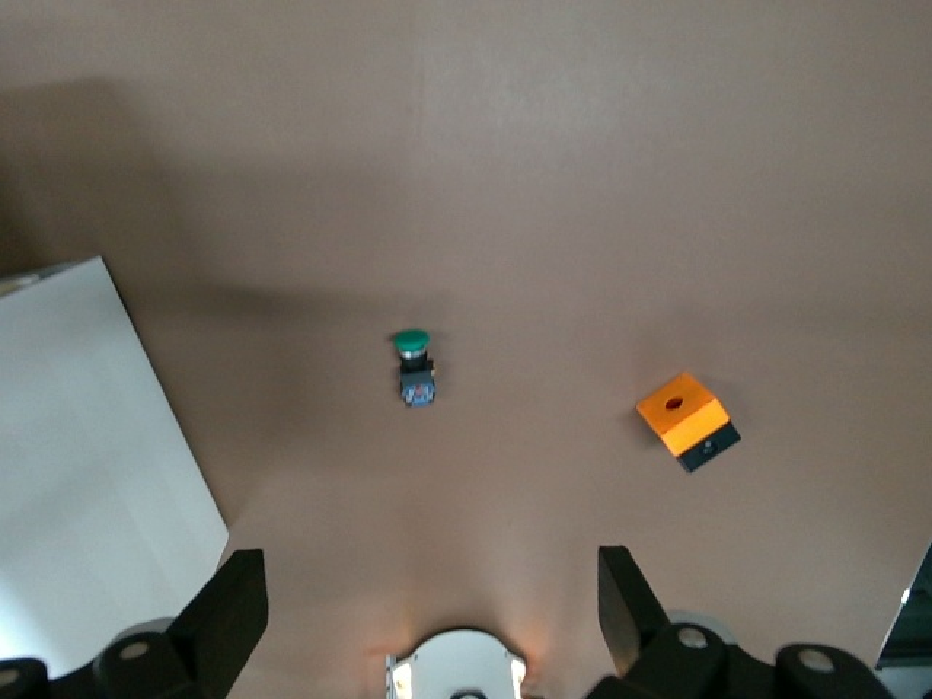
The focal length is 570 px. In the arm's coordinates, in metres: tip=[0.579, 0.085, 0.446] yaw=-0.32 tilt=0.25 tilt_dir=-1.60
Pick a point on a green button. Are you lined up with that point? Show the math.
Green button: at (409, 341)
Where the gripper would land: (421, 258)
Offset right in the picture ≈ -0.016 m
Offset up in the picture ≈ -0.083 m
Picture right, in the arm's axes = (cos(yaw), sin(yaw)) = (cos(-0.32), sin(-0.32)) = (0.949, -0.315)
Picture up, in the arm's axes = (-sin(yaw), cos(yaw)) = (0.315, 0.949)
Move = offset right · picture right + offset up · picture up = -0.016 · (0.949, -0.315) + (-0.083) · (0.315, 0.949) = (-0.041, -0.074) m
Goal = tip + move = (0.579, 0.085) + (-0.041, -0.074) = (0.538, 0.011) m
Distance to move = √((-0.041)² + (-0.074)²) = 0.085 m
Lined up (within 0.02 m)? 0.085 ≥ 0.02, so no
